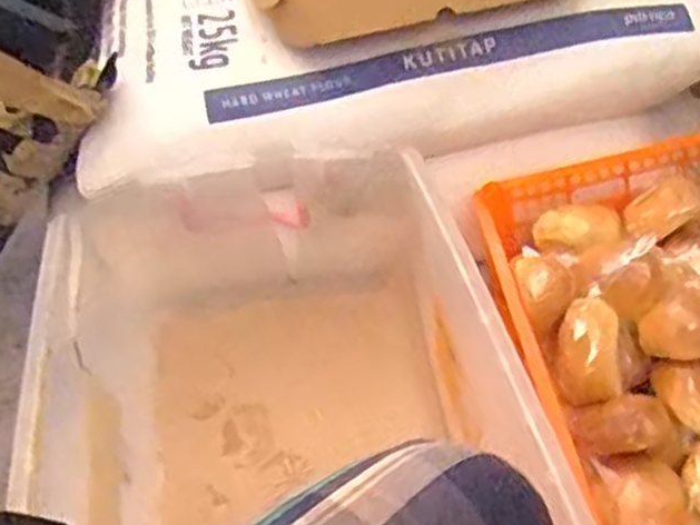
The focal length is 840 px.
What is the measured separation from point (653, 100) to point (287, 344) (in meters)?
0.470

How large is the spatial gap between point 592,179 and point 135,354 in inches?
19.58

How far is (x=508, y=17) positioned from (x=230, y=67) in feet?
0.943

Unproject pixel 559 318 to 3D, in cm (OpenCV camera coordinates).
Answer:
(17.7, 4.8, 69.8)

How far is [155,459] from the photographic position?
77.6 cm

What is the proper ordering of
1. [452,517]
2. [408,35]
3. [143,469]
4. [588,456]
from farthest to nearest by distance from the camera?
[408,35] → [143,469] → [588,456] → [452,517]

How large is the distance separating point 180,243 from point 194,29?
23.5 centimetres

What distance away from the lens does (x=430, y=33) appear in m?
0.850

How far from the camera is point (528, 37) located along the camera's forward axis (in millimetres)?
846

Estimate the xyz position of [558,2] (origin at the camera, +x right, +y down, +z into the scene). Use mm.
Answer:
(214, -268, 845)

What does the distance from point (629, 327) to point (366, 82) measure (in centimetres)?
35.8

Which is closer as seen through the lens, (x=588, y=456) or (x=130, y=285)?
(x=588, y=456)

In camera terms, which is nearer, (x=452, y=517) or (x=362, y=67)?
(x=452, y=517)

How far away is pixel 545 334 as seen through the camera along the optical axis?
0.695 m

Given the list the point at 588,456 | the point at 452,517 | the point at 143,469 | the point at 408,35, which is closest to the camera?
the point at 452,517

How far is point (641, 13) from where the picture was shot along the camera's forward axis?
848 mm

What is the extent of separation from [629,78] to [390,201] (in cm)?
28.0

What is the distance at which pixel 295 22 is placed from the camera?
2.763 ft

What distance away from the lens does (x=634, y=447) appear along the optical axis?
63.4 cm

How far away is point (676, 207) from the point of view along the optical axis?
0.783 metres

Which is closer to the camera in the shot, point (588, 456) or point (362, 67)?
point (588, 456)

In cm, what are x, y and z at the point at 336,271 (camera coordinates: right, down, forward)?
(-1.4, 1.0, 89.8)

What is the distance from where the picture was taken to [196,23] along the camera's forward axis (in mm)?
901
